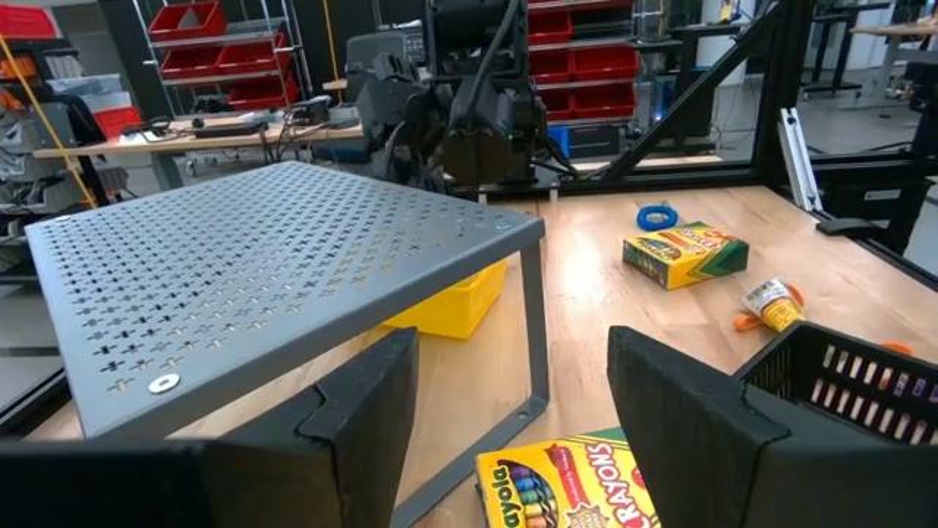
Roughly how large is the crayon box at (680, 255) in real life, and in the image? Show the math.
Real span ≈ 10.7 cm
Edge pixels: (634, 266), (745, 242)
Span in pixels = √((745 - 634)² + (266 - 242)²) = 114 px
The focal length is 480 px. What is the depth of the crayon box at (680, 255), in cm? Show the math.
Distance from the camera = focal length · real span / span in pixels = 480 · 10.7 / 114 = 45.1 cm
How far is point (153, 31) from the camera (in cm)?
353.9
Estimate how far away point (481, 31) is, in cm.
39.5
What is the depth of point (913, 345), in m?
0.35
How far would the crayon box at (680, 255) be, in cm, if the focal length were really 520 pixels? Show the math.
Distance from the camera = focal length · real span / span in pixels = 520 · 10.7 / 114 = 48.8 cm
